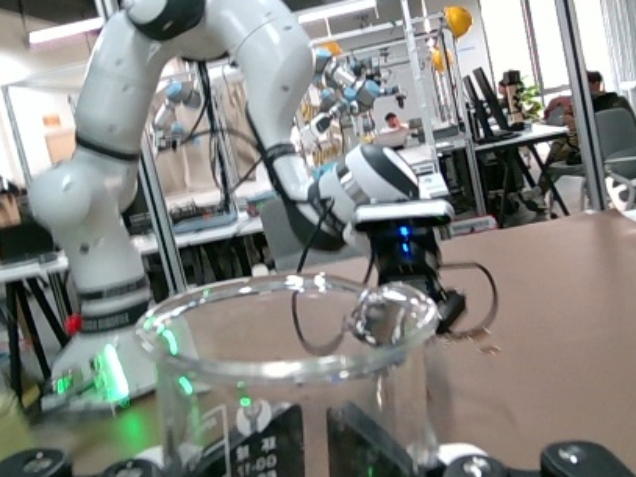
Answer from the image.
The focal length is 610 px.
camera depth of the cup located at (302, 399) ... 3.8 in.
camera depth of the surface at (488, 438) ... 26.4 in.
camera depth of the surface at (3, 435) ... 17.1 in.
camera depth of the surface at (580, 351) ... 32.1 in.
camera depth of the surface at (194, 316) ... 4.9 in.
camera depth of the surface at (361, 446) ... 3.9 in.
